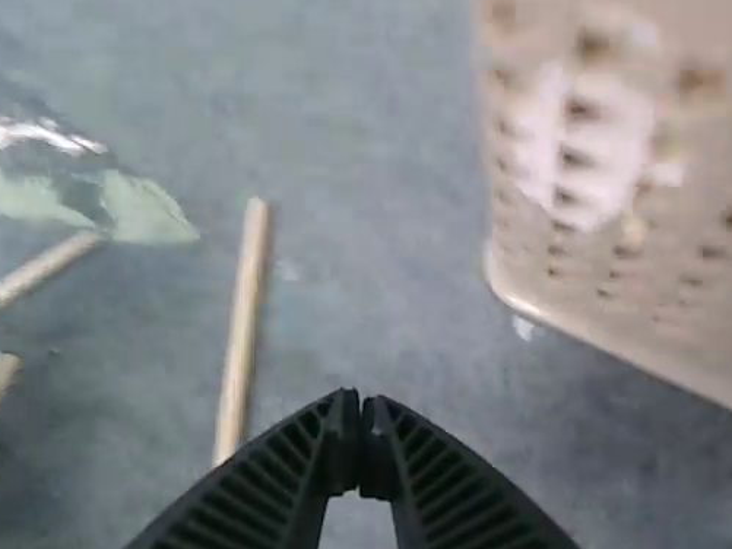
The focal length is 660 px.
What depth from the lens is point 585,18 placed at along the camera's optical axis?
0.09 meters

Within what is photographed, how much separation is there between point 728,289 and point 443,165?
127 millimetres

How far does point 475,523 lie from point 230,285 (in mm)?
171

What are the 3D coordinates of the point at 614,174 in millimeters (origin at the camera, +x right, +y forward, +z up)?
(47, 123, 19)

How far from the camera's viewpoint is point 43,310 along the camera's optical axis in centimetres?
25.8

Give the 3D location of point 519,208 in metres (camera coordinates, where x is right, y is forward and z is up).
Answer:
(0.037, 0.159, 0.016)

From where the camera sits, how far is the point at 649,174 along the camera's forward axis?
11.7 cm

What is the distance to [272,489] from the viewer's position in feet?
0.33

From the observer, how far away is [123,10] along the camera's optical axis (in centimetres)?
31.5

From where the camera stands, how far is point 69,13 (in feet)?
1.05

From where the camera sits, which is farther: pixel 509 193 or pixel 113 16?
pixel 113 16

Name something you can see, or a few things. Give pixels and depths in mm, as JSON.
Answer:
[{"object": "basket", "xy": [662, 173], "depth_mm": 114}, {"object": "chopstick", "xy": [240, 333], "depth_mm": 234}]

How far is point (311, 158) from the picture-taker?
0.853ft

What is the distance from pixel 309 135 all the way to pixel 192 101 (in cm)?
5.6

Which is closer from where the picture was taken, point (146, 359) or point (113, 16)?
point (146, 359)

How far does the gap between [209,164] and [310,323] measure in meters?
0.08

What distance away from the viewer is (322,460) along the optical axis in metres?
0.11
